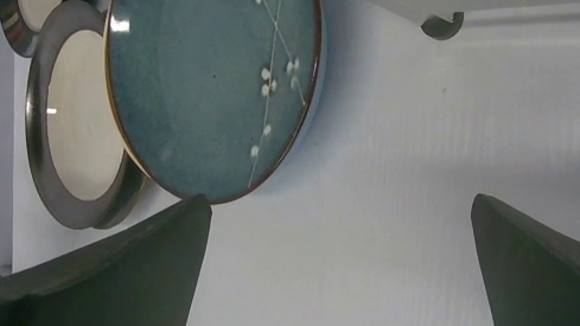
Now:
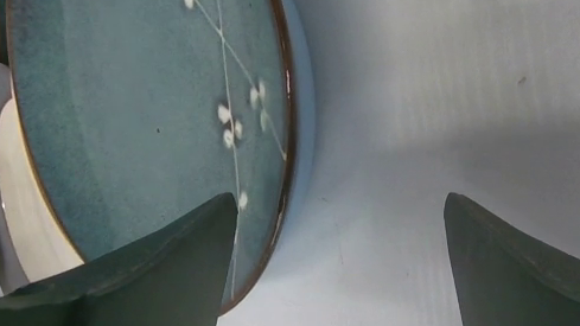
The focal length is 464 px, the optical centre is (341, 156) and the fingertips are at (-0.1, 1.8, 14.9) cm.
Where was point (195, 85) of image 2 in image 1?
[249, 52]
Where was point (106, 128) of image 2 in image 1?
[171, 67]
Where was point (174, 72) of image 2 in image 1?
[236, 40]
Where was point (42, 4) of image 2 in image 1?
out of view
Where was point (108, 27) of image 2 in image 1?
[192, 0]
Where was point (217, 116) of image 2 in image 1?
[260, 75]
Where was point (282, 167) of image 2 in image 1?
[301, 110]
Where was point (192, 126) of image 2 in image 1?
[241, 77]
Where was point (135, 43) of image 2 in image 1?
[211, 15]
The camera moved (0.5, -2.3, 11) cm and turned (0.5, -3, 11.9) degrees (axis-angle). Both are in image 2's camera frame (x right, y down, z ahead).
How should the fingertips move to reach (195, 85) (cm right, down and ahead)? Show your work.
Same point in image 1: (249, 52)
Lens distortion: small
With the camera's turn undone = (249, 52) rotated by (-0.5, 3, -11.9) degrees = (255, 76)
Shift in x = 255 − 195 = 60 px
Pixels from centre = 255 − 341 = -86 px
Depth = (focal length × move right − pixels from centre × move ahead) ÷ shift = (464 × 0.5 − (-86) × 11) ÷ 60 = (232 − (-946)) ÷ 60 = 1178 ÷ 60 = 19.6 cm
Right of the camera = (x − centre x) × depth ÷ focal length = (195 − 341) × 19.6 ÷ 464 = -6.2 cm
Down from the camera = (y − centre y) × depth ÷ focal length = (85 − 156) × 19.6 ÷ 464 = -3.0 cm
Offset = (right, down, depth) − fingertips = (-6.2, -3.0, 19.6) − (-0.1, 1.8, 14.9) = (-6.1, -4.8, 4.7) cm
Would the fingertips close on that exact spot? no
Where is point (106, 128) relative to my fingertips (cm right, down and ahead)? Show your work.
Same point in image 1: (171, 67)
Lens distortion: small
With the camera's turn undone = (171, 67) rotated by (-0.5, 3, -11.9) degrees = (184, 106)
Shift in x = 184 − 106 = 78 px
Pixels from centre = 184 − 341 = -157 px
Depth = (focal length × move right − pixels from centre × move ahead) ÷ shift = (464 × 0.5 − (-157) × 11) ÷ 78 = (232 − (-1727)) ÷ 78 = 1959 ÷ 78 = 25.1 cm
Right of the camera ≈ -12.9 cm
Down from the camera ≈ -1.5 cm
Offset = (right, down, depth) − fingertips = (-12.9, -1.5, 25.1) − (-0.1, 1.8, 14.9) = (-12.8, -3.3, 10.2) cm
Would the fingertips close on that exact spot? no
